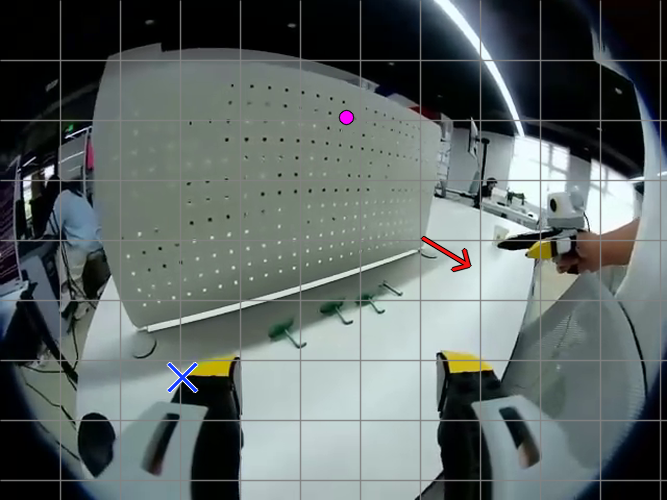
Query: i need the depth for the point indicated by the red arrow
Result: 22.1in, roughly.
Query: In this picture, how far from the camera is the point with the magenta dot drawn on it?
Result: I'd estimate 12.4in.
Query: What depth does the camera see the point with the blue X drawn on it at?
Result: It's roughly 7.5in from the lens.
